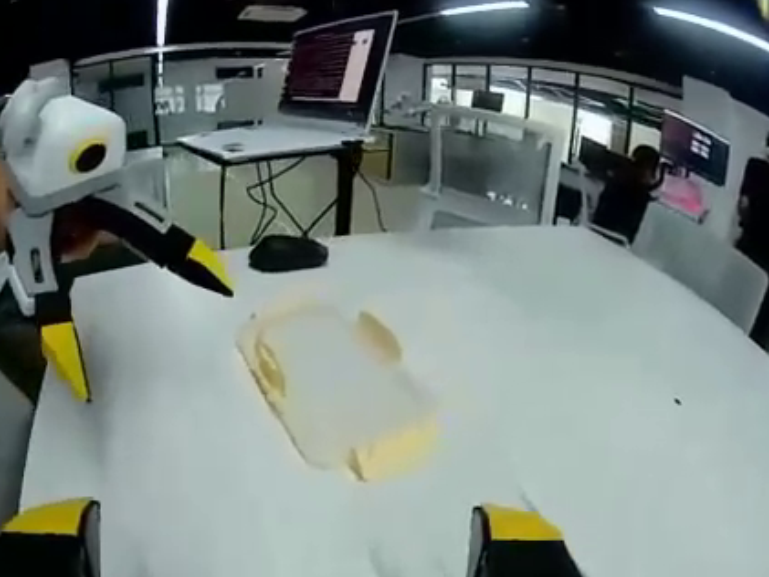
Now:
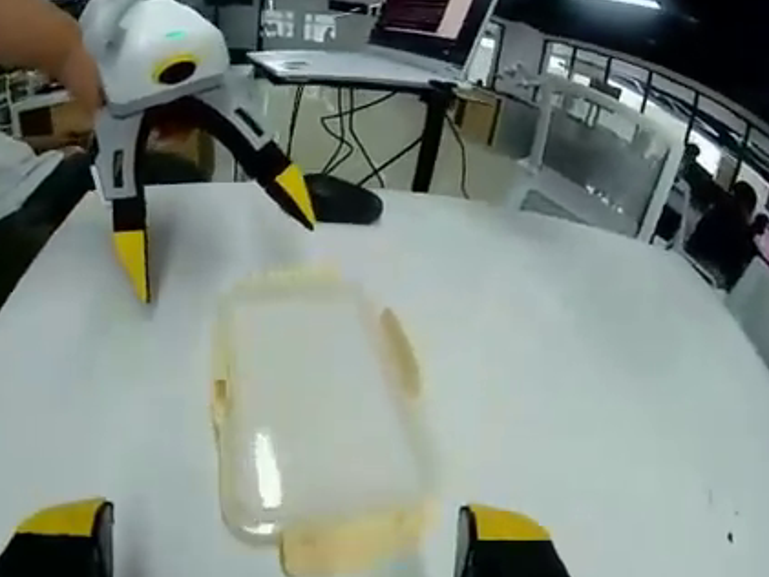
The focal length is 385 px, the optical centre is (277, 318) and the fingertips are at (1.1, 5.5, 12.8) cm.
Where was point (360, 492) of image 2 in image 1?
[386, 423]
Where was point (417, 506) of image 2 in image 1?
[424, 427]
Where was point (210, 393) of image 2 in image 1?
[263, 387]
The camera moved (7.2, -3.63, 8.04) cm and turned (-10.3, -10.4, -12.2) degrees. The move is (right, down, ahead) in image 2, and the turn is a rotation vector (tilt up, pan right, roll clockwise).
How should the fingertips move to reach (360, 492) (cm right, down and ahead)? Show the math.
In image 1: (386, 423)
Lens distortion: large, but it mostly cancels out here
With the camera's turn undone = (386, 423) rotated by (10.3, 10.4, 12.2) degrees = (441, 385)
Parallax in y = 385 - 492 = -107 px
Pixels from centre = 385 - 318 = 67 px
Depth = (focal length × move down - pixels from centre × move ahead) / parallax = (385 × (-3.63) - 67 × 8.04) / (-107) = (-1397.55 - 538.68) / (-107) = -1936.23 / (-107) = 18.1 cm
Right of the camera ≈ 4.2 cm
Down from the camera ≈ 9.0 cm
From the fingertips = (right, down, depth) - fingertips = (4.2, 9.0, 18.1) - (1.1, 5.5, 12.8) = (3.1, 3.5, 5.3) cm
Between the fingers? no
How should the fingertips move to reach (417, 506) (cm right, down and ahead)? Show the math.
In image 1: (424, 427)
Lens distortion: too large to triangulate
Depth ≈ 16.7 cm
Right of the camera ≈ 7.0 cm
Down from the camera ≈ 9.4 cm
From the fingertips = (right, down, depth) - fingertips = (7.0, 9.4, 16.7) - (1.1, 5.5, 12.8) = (5.9, 3.9, 3.9) cm
Between the fingers? no
